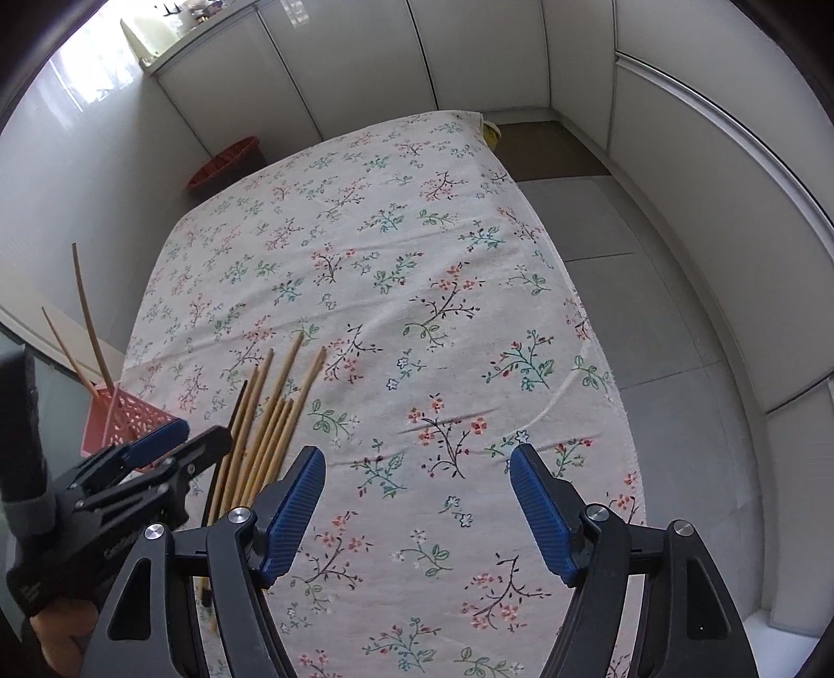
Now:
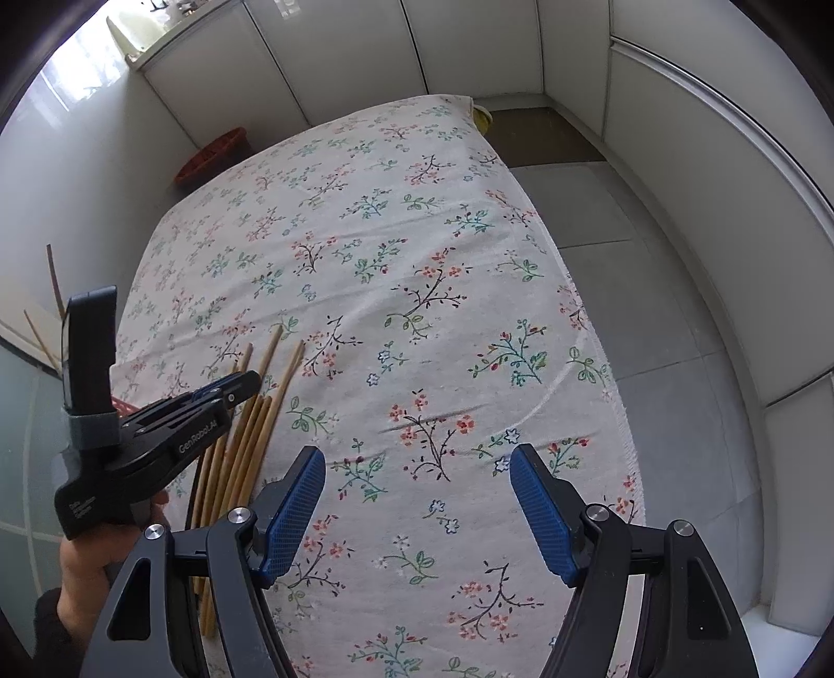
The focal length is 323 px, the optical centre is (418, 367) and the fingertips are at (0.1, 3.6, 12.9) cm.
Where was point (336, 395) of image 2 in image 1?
[357, 398]
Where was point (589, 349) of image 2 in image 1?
[593, 358]
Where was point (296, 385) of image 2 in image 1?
[318, 389]
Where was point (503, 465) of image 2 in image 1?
[510, 464]
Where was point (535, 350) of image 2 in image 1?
[543, 358]
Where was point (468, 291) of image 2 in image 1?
[481, 303]
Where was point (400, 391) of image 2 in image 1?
[417, 395]
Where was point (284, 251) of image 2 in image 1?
[303, 261]
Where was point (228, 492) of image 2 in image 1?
[248, 490]
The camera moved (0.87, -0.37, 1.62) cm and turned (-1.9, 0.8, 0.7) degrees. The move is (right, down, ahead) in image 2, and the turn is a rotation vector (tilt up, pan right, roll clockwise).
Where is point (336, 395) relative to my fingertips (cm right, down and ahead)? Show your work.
In image 1: (357, 398)
Lens distortion: small
Without the rotation = (357, 398) rotated by (1.9, -0.8, -0.7) degrees = (353, 388)
Parallax in x = 353 - 336 = 17 px
Pixels from centre = 353 - 418 = -65 px
Depth = (focal length * move right - pixels from centre * move ahead) / parallax = (323 * 0.87 - (-65) * 1.62) / 17 = (281.01 - (-105.3)) / 17 = 386.31 / 17 = 22.7 cm
Right of the camera ~ -5.9 cm
Down from the camera ~ 2.1 cm
From the fingertips = (right, down, depth) - fingertips = (-5.9, 2.1, 22.7) - (0.1, 3.6, 12.9) = (-6.0, -1.5, 9.8) cm
Would closing now pinch that exact spot? no
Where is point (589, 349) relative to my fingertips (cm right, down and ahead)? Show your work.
In image 1: (593, 358)
Lens distortion: too large to triangulate
Depth by eye ~ 19.6 cm
Right of the camera ~ 11.6 cm
Down from the camera ~ -1.2 cm
From the fingertips = (right, down, depth) - fingertips = (11.6, -1.2, 19.6) - (0.1, 3.6, 12.9) = (11.5, -4.8, 6.7) cm
Would closing now pinch that exact spot? no
